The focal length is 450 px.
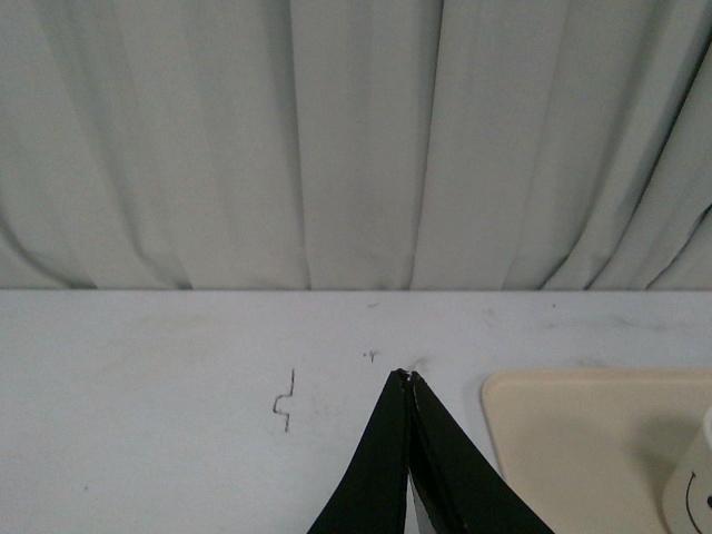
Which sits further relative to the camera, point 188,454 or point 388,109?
point 388,109

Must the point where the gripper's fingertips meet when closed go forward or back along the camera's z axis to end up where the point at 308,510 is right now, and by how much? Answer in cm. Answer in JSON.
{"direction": "forward", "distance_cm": 21.3}

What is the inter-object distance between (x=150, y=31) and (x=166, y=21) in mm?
16

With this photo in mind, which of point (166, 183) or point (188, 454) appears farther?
point (166, 183)

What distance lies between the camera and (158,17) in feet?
1.137

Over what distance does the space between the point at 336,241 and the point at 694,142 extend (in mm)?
348

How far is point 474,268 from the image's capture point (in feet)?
1.646

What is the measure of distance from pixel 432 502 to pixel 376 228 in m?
0.402

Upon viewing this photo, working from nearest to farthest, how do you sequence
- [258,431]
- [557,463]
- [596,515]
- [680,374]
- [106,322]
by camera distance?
[596,515], [557,463], [258,431], [680,374], [106,322]

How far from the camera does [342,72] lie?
36.6 centimetres

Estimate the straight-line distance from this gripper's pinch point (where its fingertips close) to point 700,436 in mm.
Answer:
285

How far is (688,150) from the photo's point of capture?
40.4 cm

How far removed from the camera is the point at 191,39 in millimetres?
357

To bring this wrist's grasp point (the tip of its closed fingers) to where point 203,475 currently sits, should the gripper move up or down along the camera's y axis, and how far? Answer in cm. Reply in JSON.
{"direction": "down", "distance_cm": 13.4}

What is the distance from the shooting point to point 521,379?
1.354 ft

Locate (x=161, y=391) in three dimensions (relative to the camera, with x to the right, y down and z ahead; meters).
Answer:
(-0.180, 0.109, 0.411)

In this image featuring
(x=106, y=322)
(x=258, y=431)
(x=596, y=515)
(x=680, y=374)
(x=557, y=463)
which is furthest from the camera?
(x=106, y=322)

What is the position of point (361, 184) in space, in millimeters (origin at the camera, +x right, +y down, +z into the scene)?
(5, -86, 429)

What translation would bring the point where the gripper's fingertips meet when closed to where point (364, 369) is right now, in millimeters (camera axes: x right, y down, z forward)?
(0, 72, 328)

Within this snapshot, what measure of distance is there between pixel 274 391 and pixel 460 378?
0.174m

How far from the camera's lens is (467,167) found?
0.412 m

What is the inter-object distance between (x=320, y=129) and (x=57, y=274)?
15.26 inches

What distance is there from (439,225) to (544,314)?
16.7 cm

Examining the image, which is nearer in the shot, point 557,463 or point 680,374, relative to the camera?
point 557,463

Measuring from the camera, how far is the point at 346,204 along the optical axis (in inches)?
17.52

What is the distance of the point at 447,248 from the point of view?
47.9 cm

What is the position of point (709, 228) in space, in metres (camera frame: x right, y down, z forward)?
(0.369, -0.047, 0.459)
